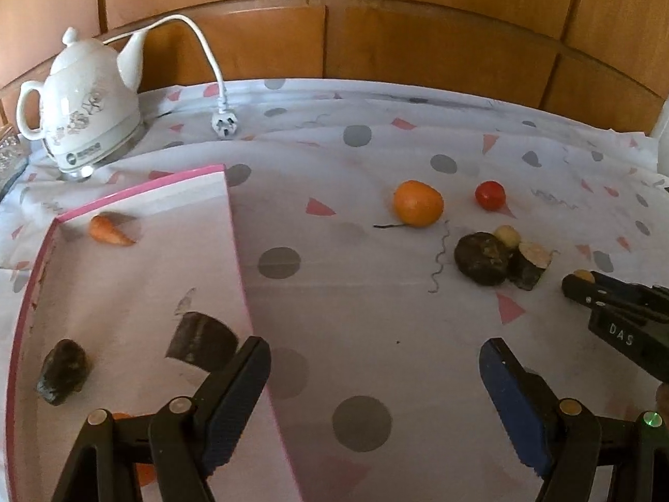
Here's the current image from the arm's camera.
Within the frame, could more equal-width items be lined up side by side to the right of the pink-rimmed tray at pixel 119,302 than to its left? yes
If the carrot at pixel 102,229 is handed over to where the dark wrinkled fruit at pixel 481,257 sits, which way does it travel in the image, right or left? right
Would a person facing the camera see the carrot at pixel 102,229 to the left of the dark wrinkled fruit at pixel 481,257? no
